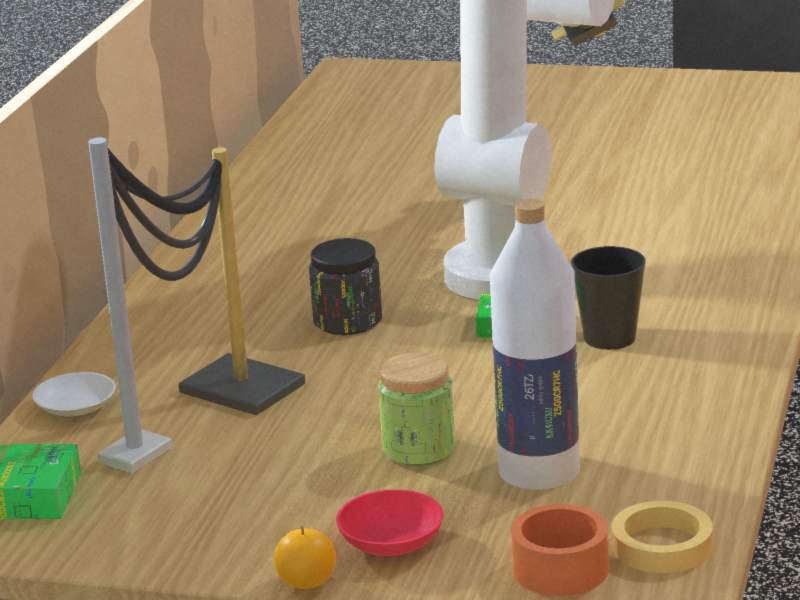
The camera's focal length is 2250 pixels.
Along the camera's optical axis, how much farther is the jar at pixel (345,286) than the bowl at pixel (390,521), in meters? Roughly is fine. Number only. 0.4
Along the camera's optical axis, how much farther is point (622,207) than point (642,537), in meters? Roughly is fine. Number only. 0.8
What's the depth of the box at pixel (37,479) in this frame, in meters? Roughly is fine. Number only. 2.4
